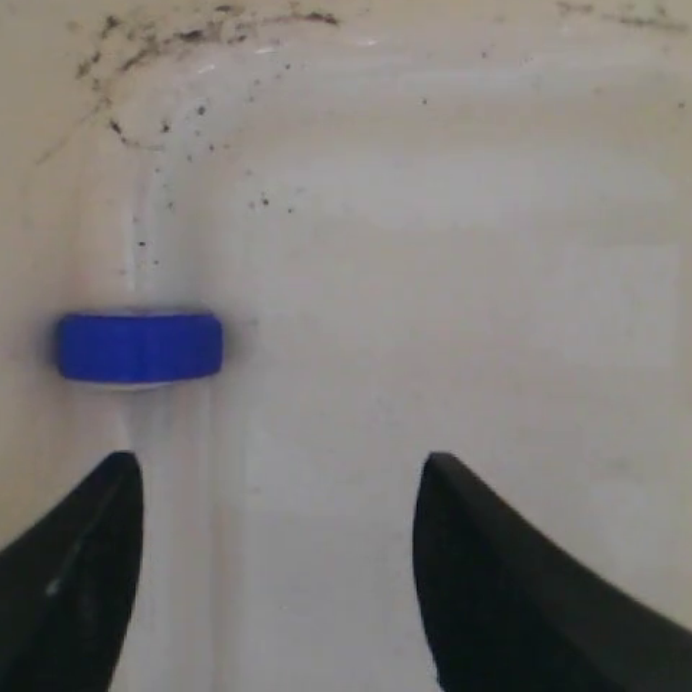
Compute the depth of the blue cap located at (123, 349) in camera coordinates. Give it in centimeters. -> 13.9
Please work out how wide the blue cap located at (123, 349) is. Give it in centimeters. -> 1.4
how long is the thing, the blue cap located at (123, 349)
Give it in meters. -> 0.034
